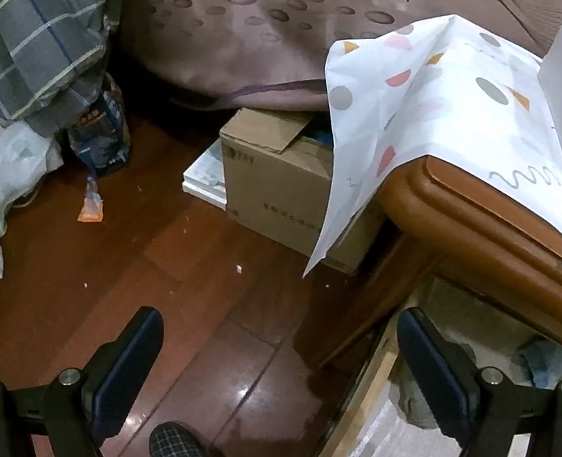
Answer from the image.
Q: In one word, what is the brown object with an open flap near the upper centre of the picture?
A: Box
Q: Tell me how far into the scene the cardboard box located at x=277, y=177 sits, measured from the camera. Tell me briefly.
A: Looks like 51.0cm.
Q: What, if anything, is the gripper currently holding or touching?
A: The gripper does not appear to be holding or touching anything.
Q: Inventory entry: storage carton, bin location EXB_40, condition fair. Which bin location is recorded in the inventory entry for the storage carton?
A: The recorded bin location is EXB_40.
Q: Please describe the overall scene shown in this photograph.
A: The photograph shows an indoor area with a dark reddish-brown wooden floor, viewed from above. A wooden piece of furniture partly covered by a white cloth with coloured spots stands at the right, and an open cardboard container rests on the floor behind it. Plaid fabric and plastic bags are visible at the left, and dark gripper fingers extend into view from the lower edge.
